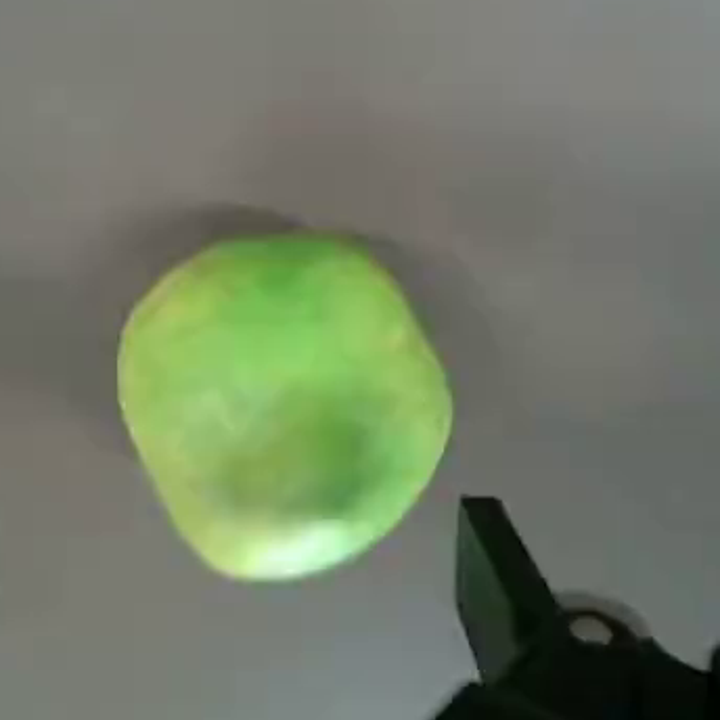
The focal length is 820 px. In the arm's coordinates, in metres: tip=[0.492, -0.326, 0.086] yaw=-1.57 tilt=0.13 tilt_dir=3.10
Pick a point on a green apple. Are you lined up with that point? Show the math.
Green apple: at (283, 392)
Spot straight below the gripper: (234, 460)
Gap right in the image ~ 0.010 m
Gap up in the image ~ 0.014 m
Image right, in the arm's axes = (cos(yaw), sin(yaw)) = (cos(-1.57), sin(-1.57)) = (0.001, -1.000)
Image up, in the arm's axes = (-sin(yaw), cos(yaw)) = (1.000, 0.001)
Move = gap right * image right + gap up * image up = 0.010 * (0.001, -1.000) + 0.014 * (1.000, 0.001) = (0.014, -0.010) m
New position = tip + move = (0.492, -0.326) + (0.014, -0.010) = (0.506, -0.336) m
Length of the move = sqrt(0.014**2 + (-0.010)**2) = 0.017 m
Lined up (within 0.02 m)? 0.017 < 0.02, so yes
